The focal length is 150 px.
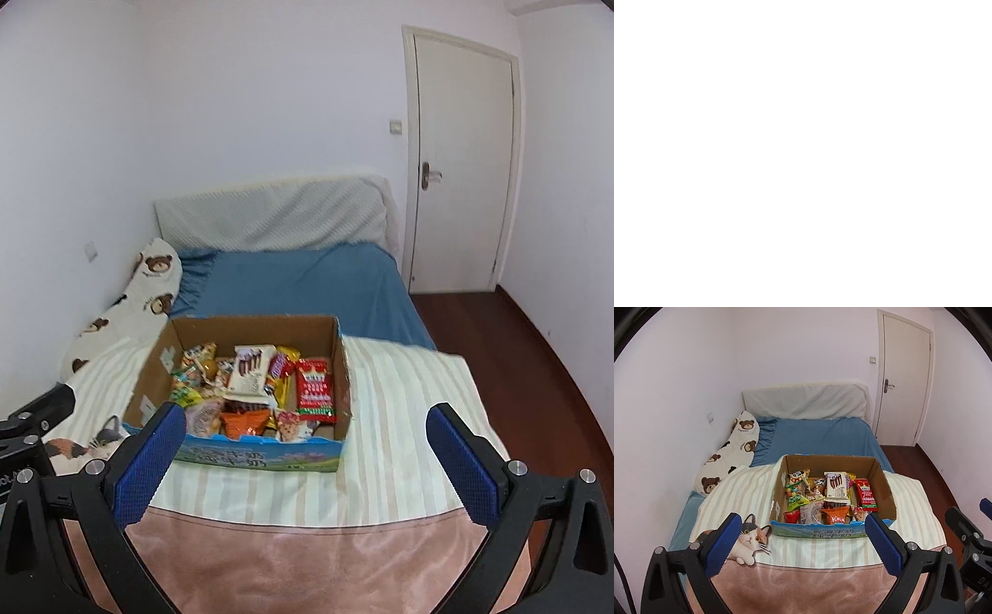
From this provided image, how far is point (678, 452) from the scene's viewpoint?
2.519 feet

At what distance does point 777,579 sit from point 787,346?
195.2 cm

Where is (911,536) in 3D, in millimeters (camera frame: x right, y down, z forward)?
(374, 252, 365)

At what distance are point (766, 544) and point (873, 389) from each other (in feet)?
6.45

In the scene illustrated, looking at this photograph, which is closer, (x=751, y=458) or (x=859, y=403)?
(x=751, y=458)

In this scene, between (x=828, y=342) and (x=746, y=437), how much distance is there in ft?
4.61

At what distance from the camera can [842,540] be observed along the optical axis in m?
0.40

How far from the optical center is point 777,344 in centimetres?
133.8

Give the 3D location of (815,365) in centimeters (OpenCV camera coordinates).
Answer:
(15.4, -111.8, 149.7)

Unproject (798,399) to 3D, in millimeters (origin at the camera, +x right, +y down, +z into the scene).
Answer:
(-46, -728, 1705)

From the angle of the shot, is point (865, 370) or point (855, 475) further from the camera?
point (865, 370)

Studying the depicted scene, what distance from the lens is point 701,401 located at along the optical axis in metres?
0.99

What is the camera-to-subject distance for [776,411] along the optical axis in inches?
70.60

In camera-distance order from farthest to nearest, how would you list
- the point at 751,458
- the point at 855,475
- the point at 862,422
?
the point at 862,422 > the point at 751,458 > the point at 855,475

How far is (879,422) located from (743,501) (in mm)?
2037

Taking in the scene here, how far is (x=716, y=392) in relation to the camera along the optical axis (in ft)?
3.85

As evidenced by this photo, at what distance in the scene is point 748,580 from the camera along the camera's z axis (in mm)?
306

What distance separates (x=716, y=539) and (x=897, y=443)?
256.6 cm

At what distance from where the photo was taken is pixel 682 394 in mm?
754

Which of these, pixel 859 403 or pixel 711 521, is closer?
pixel 711 521

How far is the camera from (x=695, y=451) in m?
0.96

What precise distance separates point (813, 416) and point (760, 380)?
802mm

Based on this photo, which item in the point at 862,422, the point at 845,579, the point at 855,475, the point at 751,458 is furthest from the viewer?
the point at 862,422
